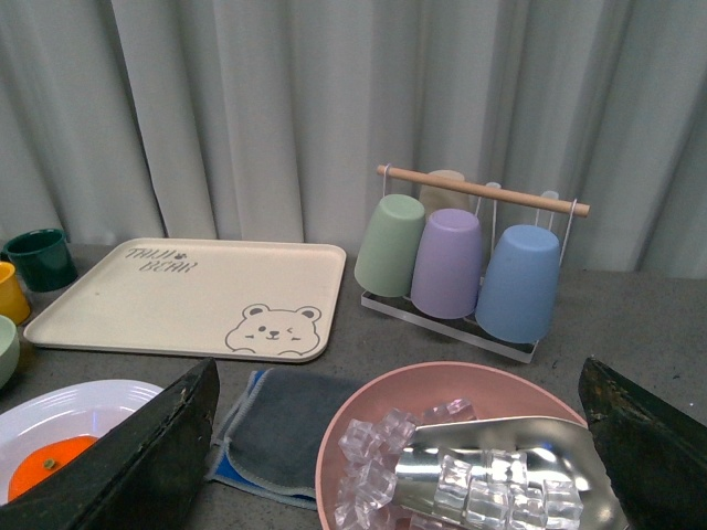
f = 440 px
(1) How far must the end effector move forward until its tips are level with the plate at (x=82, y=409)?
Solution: ~22.1 centimetres
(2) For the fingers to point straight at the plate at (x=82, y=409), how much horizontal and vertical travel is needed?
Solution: 27.2 centimetres to the left, 25.8 centimetres down
